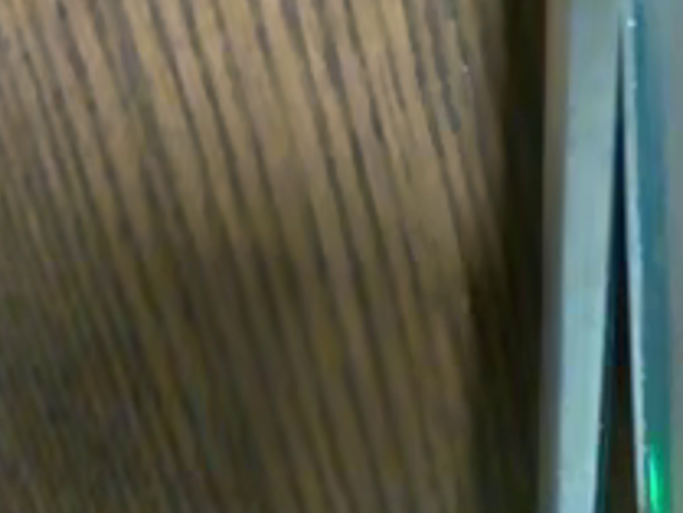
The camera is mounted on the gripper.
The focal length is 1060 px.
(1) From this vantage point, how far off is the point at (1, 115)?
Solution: 9.9 cm
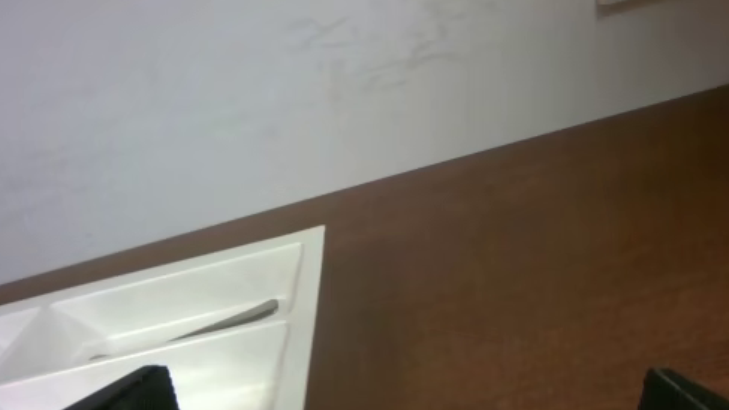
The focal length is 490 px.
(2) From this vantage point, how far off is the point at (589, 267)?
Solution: 37.2 cm
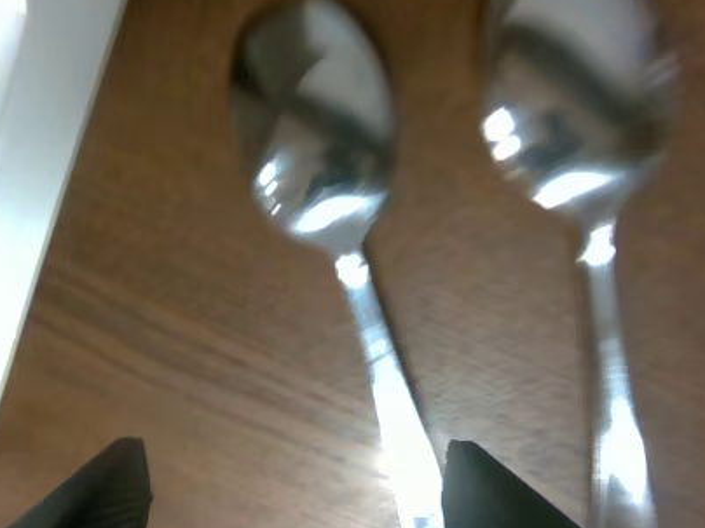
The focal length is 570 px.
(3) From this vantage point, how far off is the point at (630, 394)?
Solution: 18.0 cm
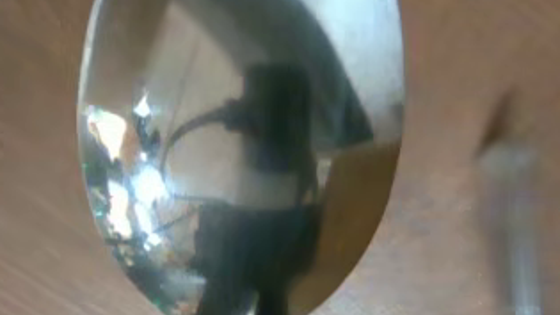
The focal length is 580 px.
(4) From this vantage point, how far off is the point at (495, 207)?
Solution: 17.4 cm
